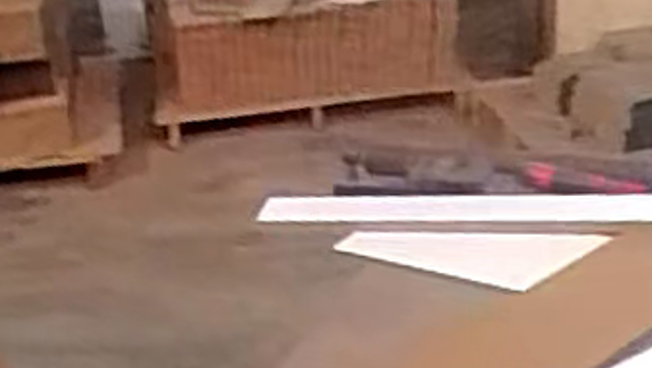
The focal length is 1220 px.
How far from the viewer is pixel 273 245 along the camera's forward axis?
9.513ft

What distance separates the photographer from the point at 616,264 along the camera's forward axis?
3.693 feet

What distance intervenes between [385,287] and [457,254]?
7.9 cm

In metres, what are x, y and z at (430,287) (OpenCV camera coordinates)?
(0.101, 0.100, 1.167)

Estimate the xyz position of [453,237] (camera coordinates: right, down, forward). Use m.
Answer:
(0.127, 0.053, 1.204)

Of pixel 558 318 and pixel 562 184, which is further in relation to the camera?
pixel 562 184

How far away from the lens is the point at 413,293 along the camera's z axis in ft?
3.870

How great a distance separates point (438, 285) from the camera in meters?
1.159

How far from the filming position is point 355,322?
1.221 m

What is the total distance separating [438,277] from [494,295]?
56 mm

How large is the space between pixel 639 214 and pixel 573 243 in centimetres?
6.9

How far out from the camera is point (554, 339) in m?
1.128

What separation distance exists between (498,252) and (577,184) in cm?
11.5

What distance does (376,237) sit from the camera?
1206 mm

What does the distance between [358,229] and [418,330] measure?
11.6 centimetres

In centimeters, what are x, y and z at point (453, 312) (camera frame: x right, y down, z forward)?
(12.3, 12.4, 116.8)

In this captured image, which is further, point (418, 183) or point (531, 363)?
point (418, 183)

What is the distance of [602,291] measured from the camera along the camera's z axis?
1114mm

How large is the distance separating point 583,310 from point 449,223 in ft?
0.547

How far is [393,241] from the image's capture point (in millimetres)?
1195
